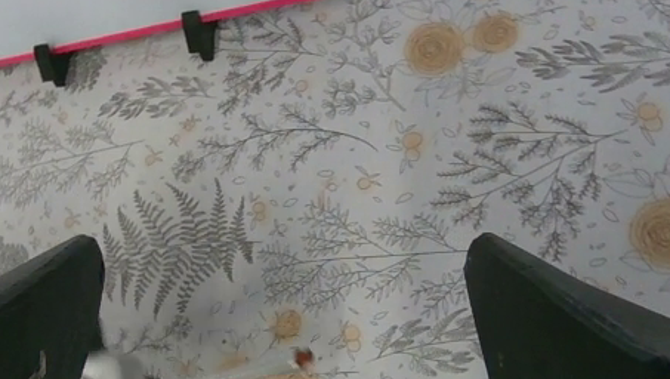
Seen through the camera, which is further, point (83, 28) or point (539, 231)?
point (83, 28)

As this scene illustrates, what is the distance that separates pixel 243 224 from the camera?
17.91 inches

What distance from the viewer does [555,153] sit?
1.296 ft

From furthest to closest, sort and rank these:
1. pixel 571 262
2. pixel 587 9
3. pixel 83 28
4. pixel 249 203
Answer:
pixel 83 28, pixel 249 203, pixel 587 9, pixel 571 262

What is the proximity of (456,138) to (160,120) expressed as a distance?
23.4 centimetres

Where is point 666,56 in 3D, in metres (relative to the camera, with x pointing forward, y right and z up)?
(0.386, 0.194, 0.078)

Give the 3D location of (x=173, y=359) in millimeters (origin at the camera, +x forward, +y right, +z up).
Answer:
(449, -115, -120)

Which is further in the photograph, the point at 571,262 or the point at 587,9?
the point at 587,9

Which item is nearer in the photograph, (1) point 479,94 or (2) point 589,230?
(2) point 589,230

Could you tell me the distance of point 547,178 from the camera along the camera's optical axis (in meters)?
0.393

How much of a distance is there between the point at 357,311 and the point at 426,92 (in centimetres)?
15.1

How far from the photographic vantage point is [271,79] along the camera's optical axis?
47.4cm

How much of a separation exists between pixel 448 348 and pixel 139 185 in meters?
0.262

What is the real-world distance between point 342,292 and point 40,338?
31.7cm

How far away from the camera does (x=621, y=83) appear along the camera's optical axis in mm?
391

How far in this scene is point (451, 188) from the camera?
0.411 m

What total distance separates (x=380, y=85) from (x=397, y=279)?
0.133 meters

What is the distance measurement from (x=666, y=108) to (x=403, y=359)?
212mm

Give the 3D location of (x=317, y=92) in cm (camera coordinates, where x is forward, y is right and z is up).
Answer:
(45.9, -1.4, 7.0)

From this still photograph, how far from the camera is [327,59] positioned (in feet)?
1.517

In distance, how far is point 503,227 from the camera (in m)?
0.395

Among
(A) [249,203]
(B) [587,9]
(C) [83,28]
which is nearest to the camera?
(B) [587,9]

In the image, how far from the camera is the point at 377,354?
1.322 ft
